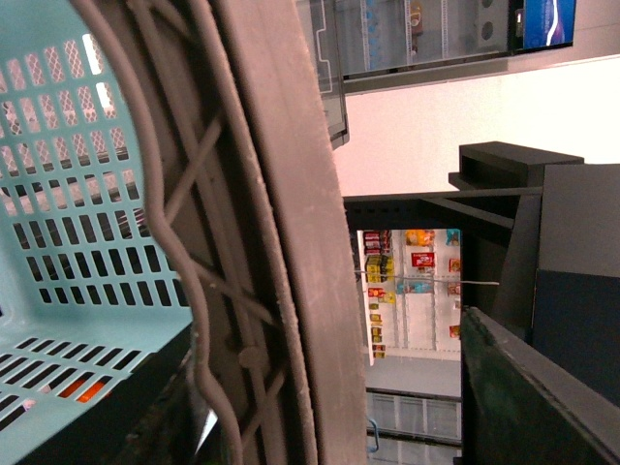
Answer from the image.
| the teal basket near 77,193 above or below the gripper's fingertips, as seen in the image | above |
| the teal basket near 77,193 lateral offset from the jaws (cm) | 17.7 left |
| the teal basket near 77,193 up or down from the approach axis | down |
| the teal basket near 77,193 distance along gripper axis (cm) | 18.0 |
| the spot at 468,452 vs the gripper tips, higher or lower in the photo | lower |
